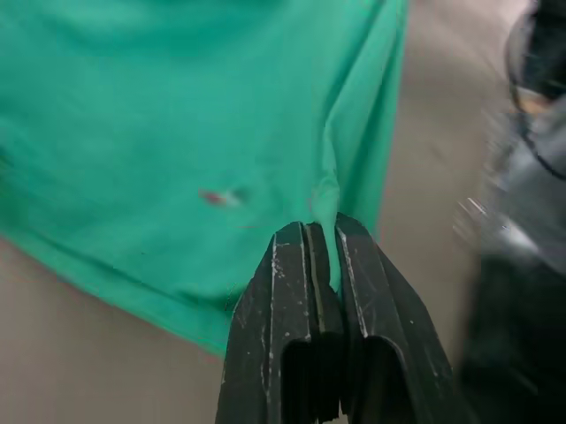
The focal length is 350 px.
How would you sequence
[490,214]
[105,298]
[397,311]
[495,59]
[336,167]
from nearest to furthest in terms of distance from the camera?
[397,311], [336,167], [105,298], [490,214], [495,59]

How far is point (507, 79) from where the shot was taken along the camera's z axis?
34.9cm

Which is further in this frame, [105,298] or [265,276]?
[105,298]

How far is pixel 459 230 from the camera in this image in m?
0.217

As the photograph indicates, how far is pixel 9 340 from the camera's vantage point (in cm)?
12.4

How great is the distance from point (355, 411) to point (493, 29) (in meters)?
0.492

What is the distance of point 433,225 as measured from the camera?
8.38 inches

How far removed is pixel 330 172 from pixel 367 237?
2.5 cm

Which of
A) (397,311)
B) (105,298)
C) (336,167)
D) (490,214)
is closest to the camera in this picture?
(397,311)

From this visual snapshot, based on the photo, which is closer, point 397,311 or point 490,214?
point 397,311

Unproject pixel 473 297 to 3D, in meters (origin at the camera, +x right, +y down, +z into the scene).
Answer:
(0.105, 0.048, 0.192)

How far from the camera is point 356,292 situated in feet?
0.207

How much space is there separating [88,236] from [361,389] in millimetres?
130

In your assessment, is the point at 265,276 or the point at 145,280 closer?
the point at 265,276

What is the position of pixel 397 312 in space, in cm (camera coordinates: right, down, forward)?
(2.0, 1.8, 6.1)

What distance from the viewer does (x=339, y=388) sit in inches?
2.49

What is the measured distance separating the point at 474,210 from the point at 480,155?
0.195 feet

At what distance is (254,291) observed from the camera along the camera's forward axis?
66 mm

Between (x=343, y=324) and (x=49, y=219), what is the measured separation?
0.141 metres

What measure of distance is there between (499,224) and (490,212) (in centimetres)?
1.0

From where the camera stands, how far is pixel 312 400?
0.062m

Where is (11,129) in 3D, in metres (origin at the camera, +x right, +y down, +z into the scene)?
(-0.134, -0.040, 0.169)

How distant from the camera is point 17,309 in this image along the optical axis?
5.08 inches
